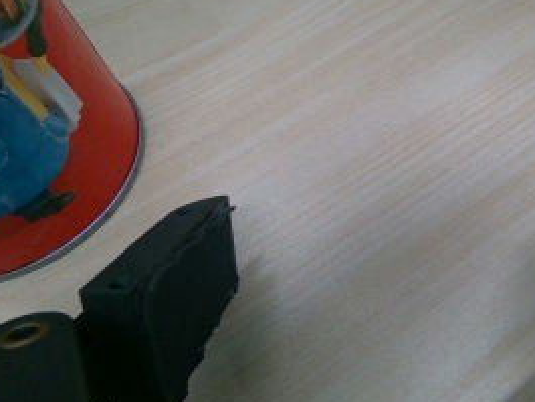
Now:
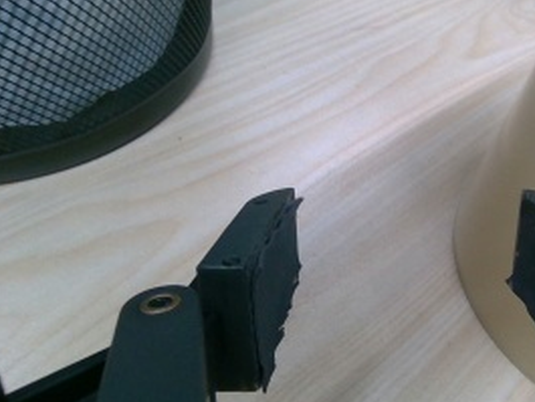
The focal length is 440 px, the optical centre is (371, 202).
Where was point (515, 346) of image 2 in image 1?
out of view
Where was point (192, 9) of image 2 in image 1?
out of view
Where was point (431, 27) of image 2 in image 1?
out of view
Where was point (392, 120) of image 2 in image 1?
out of view
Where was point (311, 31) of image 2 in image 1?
out of view
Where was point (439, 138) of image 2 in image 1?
out of view
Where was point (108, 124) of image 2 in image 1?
out of view
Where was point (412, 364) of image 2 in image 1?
out of view
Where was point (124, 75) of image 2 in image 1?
out of view
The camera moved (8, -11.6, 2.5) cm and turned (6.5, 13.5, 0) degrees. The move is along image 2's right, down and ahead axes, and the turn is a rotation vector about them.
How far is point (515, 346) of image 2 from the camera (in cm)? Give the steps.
In image 1: out of view, so can't triangulate
Depth ≈ 16.6 cm
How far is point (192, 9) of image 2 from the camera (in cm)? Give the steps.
In image 1: out of view, so can't triangulate
Depth ≈ 19.7 cm
